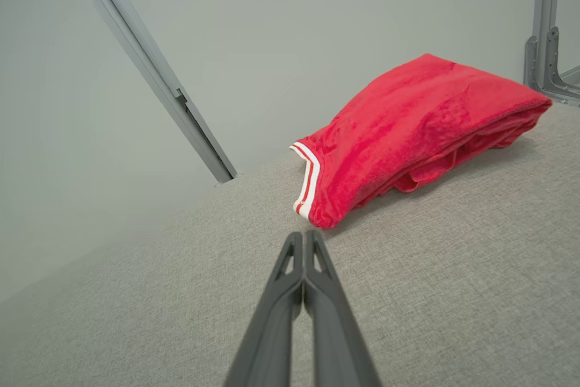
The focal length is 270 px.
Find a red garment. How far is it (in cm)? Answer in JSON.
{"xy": [439, 110], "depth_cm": 21.9}
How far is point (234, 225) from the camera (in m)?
0.315
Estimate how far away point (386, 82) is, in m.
0.296
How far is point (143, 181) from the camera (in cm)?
76.4
